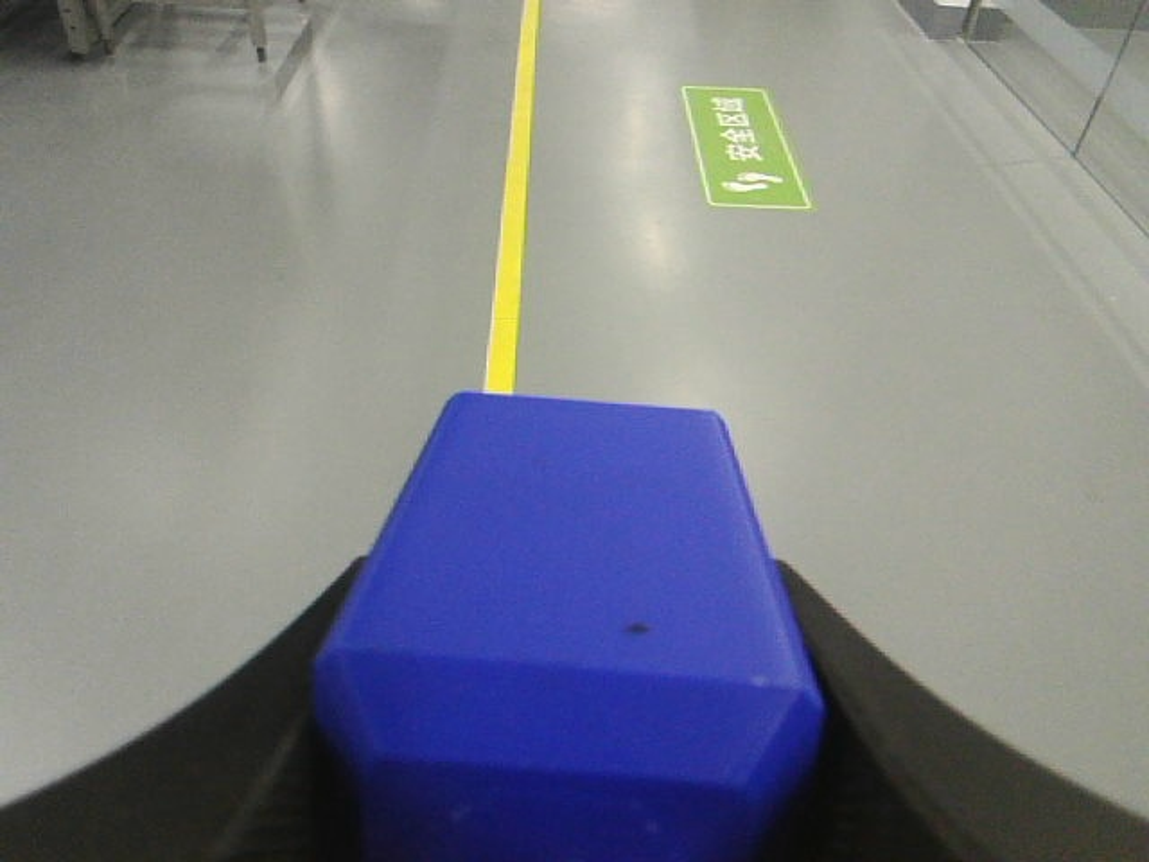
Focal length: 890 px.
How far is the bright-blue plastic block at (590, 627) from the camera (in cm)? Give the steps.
Real span ≈ 4.9 cm
Edges: (334, 627), (796, 627)
Span in the image = 796 - 334 = 462 px
Distance = focal length × real span / span in the image = 890 × 4.9 / 462 = 9.4 cm
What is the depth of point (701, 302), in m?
1.94
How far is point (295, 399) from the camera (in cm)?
162.6
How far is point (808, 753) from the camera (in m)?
0.09
